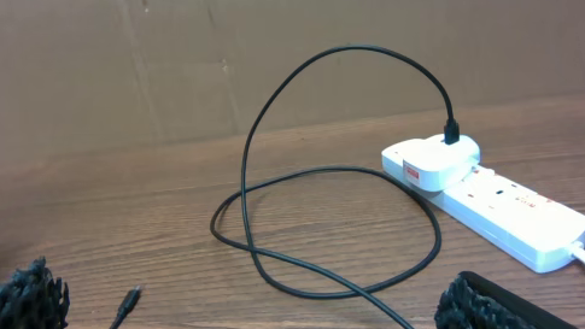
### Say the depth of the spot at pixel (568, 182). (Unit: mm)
408 millimetres

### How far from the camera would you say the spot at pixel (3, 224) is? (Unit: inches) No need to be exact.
20 inches

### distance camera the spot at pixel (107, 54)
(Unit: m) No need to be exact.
0.61 metres

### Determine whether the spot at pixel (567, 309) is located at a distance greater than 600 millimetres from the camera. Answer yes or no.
No

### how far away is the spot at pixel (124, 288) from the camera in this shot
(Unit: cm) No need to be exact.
37 centimetres

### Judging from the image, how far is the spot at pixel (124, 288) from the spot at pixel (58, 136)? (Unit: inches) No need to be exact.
18 inches

